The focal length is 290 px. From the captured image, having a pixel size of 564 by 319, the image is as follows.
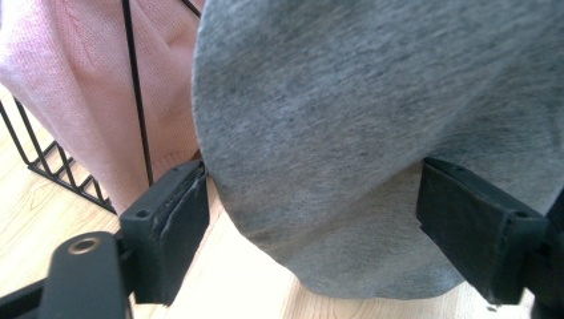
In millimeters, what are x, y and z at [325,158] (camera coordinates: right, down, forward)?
(14, 0, 96)

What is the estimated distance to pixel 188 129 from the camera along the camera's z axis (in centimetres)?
22.0

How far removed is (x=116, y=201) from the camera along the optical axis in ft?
0.660

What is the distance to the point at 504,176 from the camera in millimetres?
86

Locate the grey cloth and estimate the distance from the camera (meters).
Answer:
[346, 120], 0.086 meters

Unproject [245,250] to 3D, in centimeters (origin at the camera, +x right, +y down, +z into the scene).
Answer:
(-3.0, 7.5, 23.7)

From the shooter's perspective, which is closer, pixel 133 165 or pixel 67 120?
pixel 67 120

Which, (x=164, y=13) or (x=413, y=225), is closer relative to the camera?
(x=413, y=225)

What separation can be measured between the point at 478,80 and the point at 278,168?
6.3 cm

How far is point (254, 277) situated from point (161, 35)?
0.597 ft

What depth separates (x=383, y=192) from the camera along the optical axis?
0.098 m

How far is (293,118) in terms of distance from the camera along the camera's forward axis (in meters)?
0.088

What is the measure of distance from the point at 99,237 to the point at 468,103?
100mm

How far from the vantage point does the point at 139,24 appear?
150 millimetres

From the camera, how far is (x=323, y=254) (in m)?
0.150

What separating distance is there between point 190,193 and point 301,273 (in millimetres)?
112

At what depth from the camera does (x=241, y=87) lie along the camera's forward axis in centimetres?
8.5

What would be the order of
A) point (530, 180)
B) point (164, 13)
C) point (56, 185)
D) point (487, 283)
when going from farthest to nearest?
point (56, 185) → point (164, 13) → point (530, 180) → point (487, 283)
